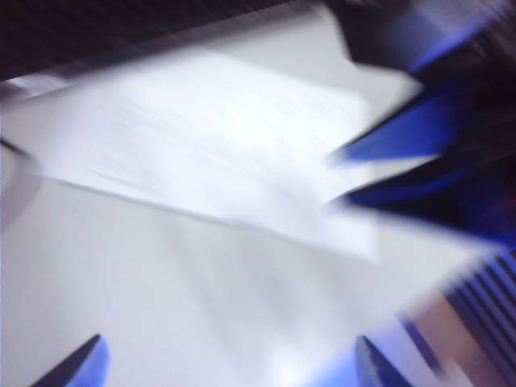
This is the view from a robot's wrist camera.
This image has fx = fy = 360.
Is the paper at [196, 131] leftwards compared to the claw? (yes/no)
yes

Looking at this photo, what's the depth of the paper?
~36.0 cm

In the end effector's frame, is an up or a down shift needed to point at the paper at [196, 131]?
down

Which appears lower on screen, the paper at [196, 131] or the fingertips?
the fingertips

